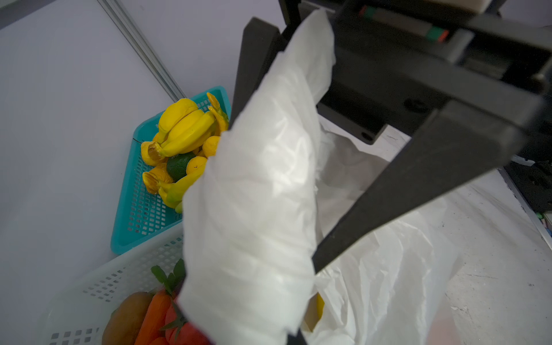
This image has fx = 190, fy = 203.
**Based on this photo, does the teal plastic lattice basket at (x=144, y=217) appear right of the end effector? Write 1 for yes and 0 for no.**
0

**The teal plastic lattice basket at (x=144, y=217) doesn't move. Which direction in the frame, up or down, does the white lattice basket at (x=75, y=318) have to travel to reach it?**
Up.

**Which lateral direction decreases the gripper's distance from the white lattice basket at (x=75, y=318)?**
Left.

